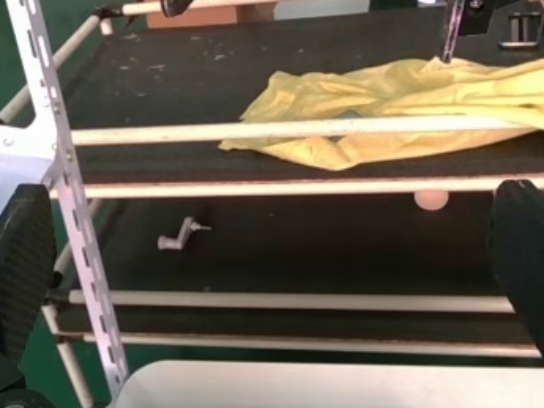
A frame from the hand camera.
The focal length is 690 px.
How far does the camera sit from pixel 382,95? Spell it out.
one hundred twenty-six centimetres

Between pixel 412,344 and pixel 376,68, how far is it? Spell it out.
fifty-four centimetres

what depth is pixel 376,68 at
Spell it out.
one hundred thirty-seven centimetres

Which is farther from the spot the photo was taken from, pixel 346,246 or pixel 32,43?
pixel 346,246

